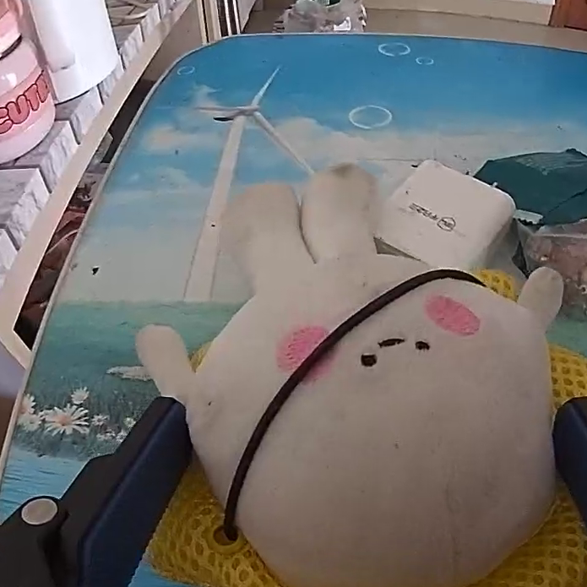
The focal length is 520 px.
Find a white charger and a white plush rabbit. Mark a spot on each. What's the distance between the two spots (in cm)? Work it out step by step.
White charger: at (448, 214), depth ≈ 16.8 cm
White plush rabbit: at (384, 417), depth ≈ 8.7 cm
Offset across the image ≈ 4.8 cm
Depth offset = 16.8 − 8.7 = 8.1 cm
Straight-line distance = √(offset across the image² + depth offset²) = √(4.8² + 8.1²) = 9.4 cm
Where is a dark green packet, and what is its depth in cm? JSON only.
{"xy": [545, 185], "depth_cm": 20.6}
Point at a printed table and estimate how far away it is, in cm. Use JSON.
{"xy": [283, 122], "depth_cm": 24.6}
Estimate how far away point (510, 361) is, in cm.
9.9
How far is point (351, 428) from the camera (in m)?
0.09
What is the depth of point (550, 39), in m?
1.55
